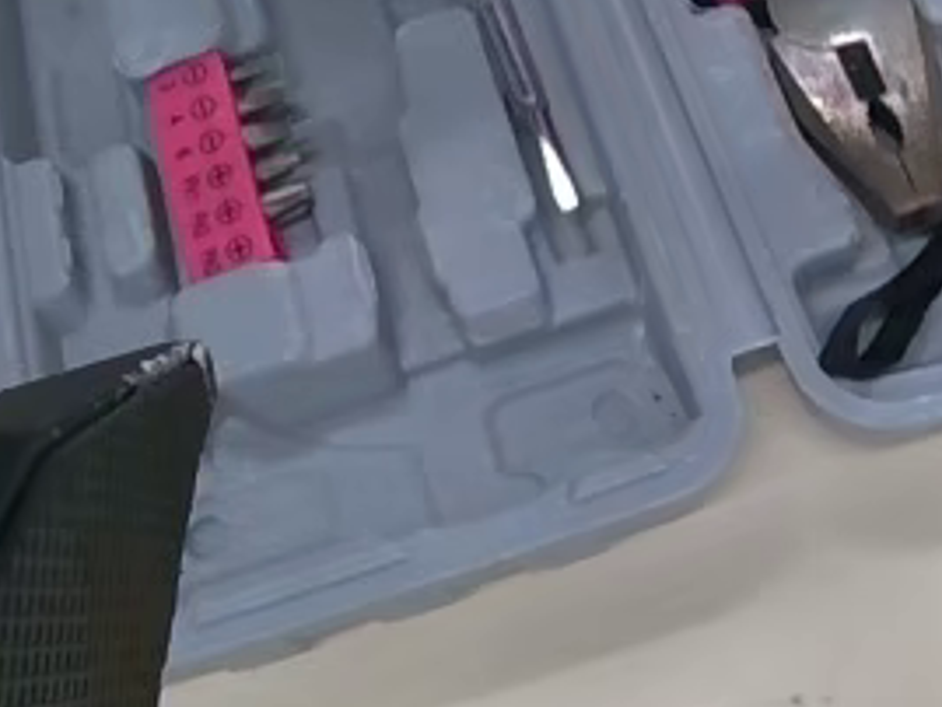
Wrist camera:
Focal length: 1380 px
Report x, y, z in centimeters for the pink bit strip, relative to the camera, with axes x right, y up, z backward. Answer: [-6.1, 2.5, -25.0]
